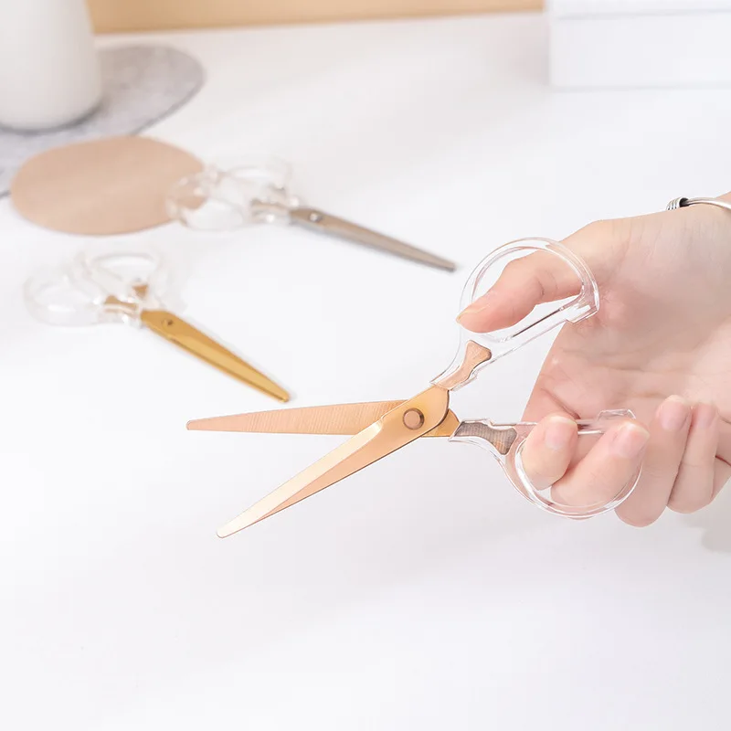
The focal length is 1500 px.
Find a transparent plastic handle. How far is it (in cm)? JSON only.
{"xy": [517, 475], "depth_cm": 54.2}
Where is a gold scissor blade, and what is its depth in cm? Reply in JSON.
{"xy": [313, 419], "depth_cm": 54.5}
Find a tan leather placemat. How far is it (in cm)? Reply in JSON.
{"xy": [101, 185], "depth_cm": 77.6}
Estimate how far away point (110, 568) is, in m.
0.567
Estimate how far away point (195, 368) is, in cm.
64.7
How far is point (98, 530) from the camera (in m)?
0.580
